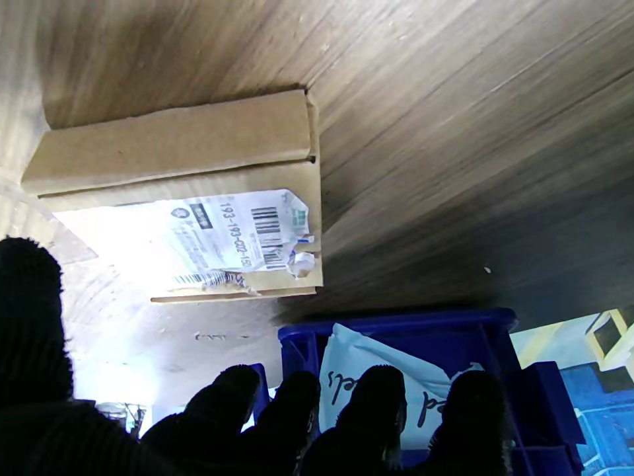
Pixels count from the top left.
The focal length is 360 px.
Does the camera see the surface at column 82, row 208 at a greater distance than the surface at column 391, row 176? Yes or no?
No.
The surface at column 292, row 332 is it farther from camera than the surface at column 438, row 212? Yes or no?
Yes.
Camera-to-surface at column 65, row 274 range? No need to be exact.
23 centimetres.
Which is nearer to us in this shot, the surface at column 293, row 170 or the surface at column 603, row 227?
The surface at column 293, row 170.
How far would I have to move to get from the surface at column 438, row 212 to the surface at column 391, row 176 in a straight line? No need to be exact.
4 centimetres.
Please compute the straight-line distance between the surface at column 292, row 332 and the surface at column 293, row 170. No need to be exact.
22 centimetres.
